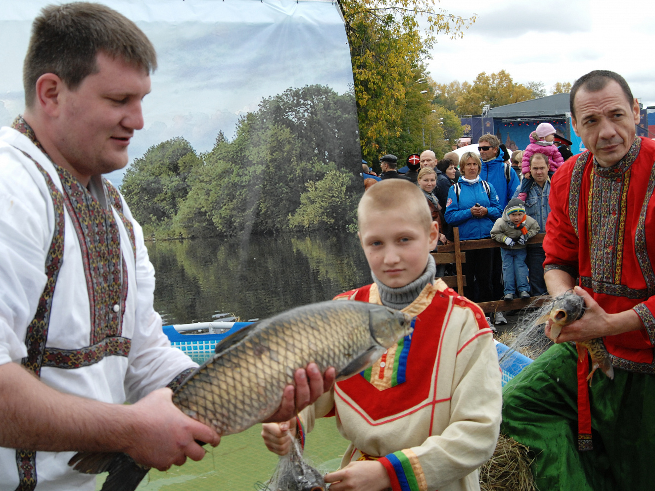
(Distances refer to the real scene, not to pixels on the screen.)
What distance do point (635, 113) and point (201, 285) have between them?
4.71 m

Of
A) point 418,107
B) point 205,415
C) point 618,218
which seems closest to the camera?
point 205,415

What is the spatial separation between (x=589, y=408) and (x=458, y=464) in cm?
140

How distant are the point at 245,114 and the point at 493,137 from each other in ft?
11.2

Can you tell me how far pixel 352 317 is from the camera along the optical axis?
161 cm

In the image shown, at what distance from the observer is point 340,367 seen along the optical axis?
159 centimetres

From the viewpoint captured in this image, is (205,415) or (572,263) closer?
(205,415)

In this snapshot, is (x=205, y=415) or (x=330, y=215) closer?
(x=205, y=415)

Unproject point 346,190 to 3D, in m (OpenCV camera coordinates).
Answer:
(0.22, -0.65, 6.72)

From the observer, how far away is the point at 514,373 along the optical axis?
378 cm

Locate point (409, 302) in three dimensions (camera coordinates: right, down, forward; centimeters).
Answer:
(29, 21, 203)

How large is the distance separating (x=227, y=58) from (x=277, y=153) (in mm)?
1168

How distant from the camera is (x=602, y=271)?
2.77 meters

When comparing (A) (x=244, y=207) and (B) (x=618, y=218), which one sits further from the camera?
(A) (x=244, y=207)

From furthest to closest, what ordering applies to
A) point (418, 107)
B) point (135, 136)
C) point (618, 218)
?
point (418, 107), point (135, 136), point (618, 218)

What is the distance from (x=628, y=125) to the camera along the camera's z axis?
2694mm

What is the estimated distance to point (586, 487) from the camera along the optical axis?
278cm

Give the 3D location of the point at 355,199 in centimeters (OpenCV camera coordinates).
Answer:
(33, -55, 673)

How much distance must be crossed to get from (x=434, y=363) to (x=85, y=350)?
1.10 m

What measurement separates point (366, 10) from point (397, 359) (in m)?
11.0

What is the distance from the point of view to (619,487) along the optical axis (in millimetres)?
2856

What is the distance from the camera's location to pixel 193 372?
147cm

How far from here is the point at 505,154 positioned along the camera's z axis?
29.2 feet
